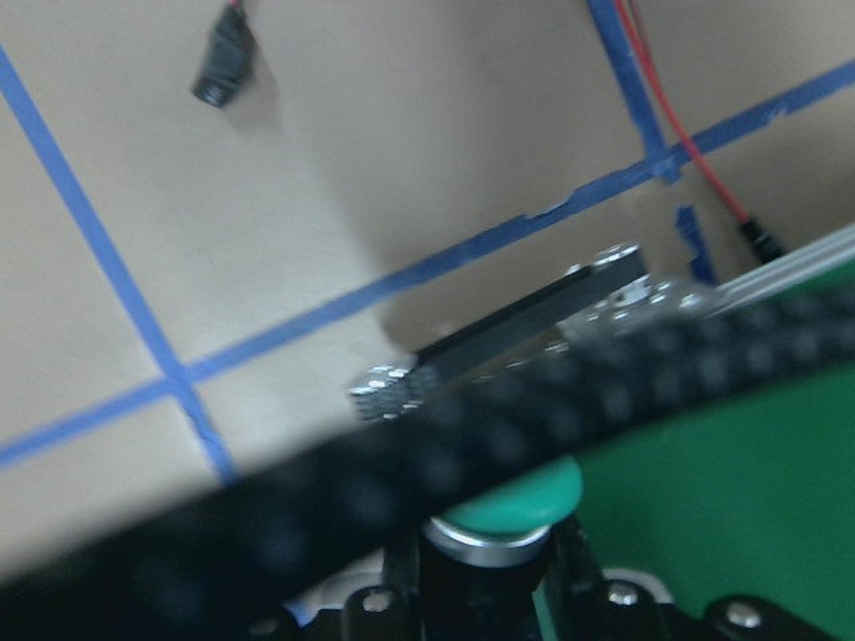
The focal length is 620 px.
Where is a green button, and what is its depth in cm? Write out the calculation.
Position in the image: (541, 497)
Endpoints: (471, 531), (581, 479)
Span in pixels = √((581 - 471)² + (531 - 479)²) = 122 px
Actual span ≈ 2.6 cm
Distance from the camera = focal length · actual span / span in pixels = 620 · 2.6 / 122 = 13.2 cm
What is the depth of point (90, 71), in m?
0.244
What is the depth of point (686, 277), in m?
0.265
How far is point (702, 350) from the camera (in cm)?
15.9
